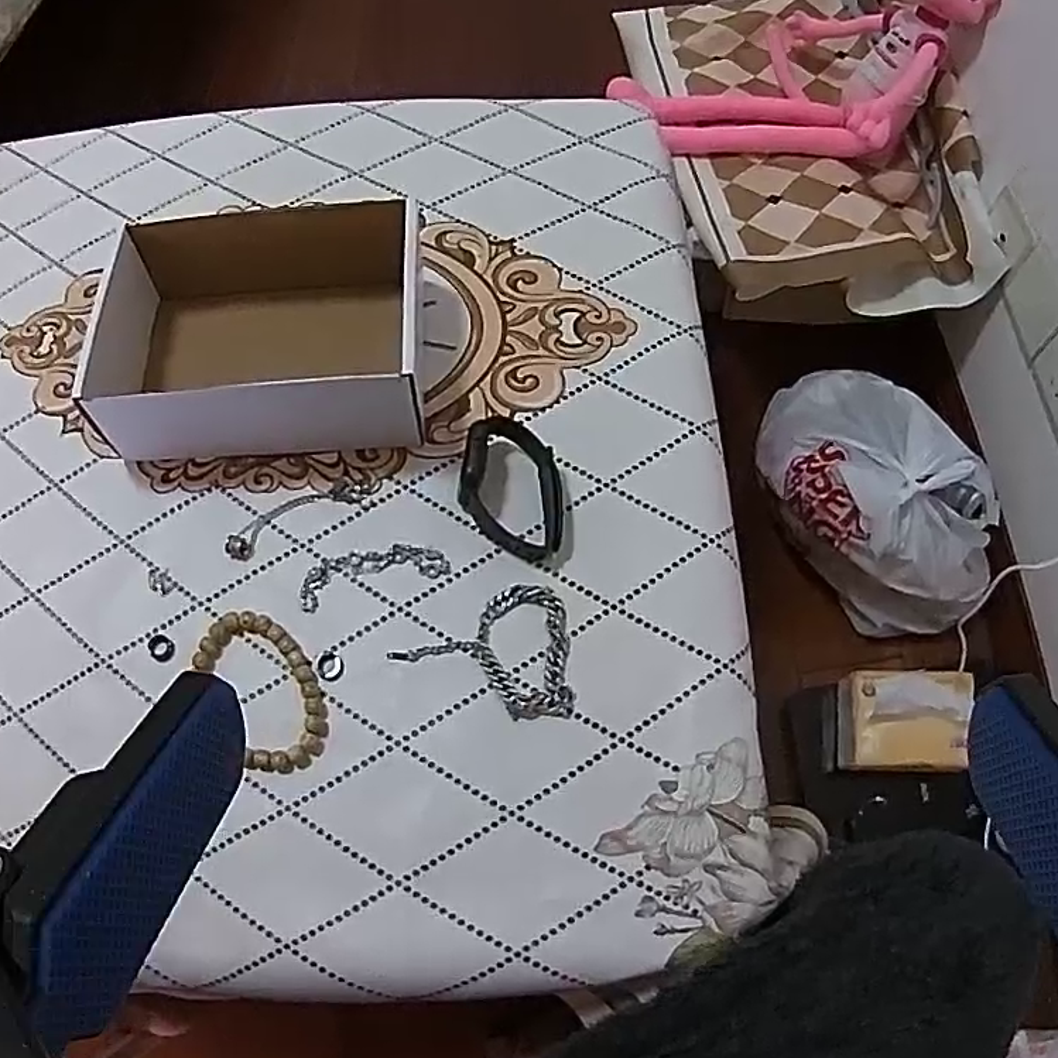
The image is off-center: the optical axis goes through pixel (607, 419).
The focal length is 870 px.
Q1. What are the camera-frame x, y, z coordinates of the pink plush toy, in cm? The axes are x right, y down, z forward.
A1. (32.3, -40.6, 83.7)

Q2. Give me the signed offset of the black wristband from the camera along each of the axes x right, y down, z forward, in cm.
A2. (-4.7, 3.1, 45.6)

